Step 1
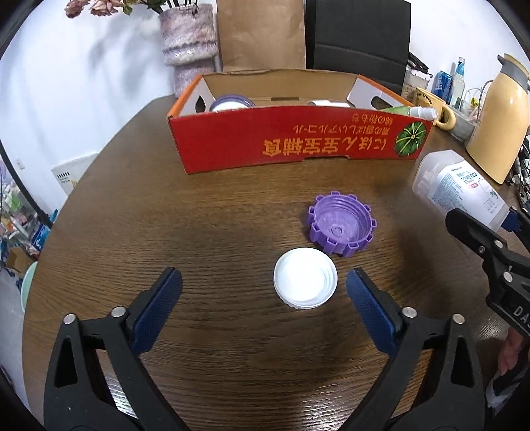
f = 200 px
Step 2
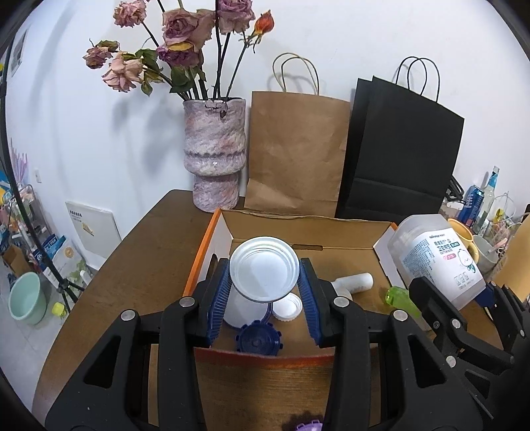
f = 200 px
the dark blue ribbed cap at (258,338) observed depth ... 19.4 cm
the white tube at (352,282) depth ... 26.6 cm
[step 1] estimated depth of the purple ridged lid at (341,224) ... 15.2 cm
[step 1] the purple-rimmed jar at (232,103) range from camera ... 24.8 cm
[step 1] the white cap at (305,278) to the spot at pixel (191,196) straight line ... 13.2 cm
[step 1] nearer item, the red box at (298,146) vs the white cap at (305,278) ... the white cap
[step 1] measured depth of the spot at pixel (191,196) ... 19.2 cm
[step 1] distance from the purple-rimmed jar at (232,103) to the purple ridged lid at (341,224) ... 21.0 cm
